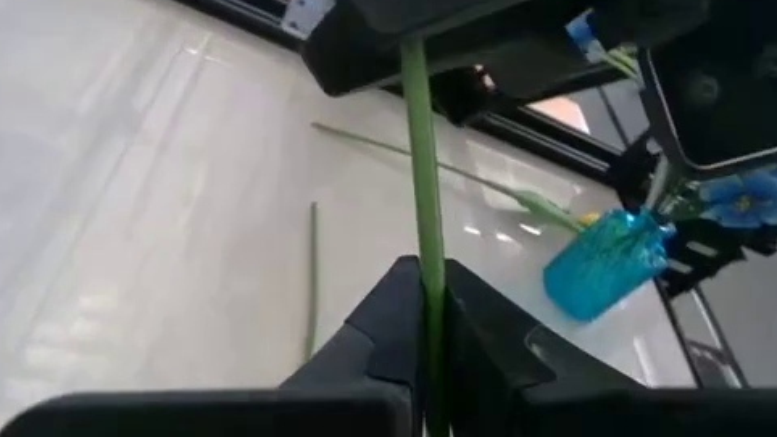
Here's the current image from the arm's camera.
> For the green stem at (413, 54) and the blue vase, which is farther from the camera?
blue vase
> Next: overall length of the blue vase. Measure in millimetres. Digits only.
107
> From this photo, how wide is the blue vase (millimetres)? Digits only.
58
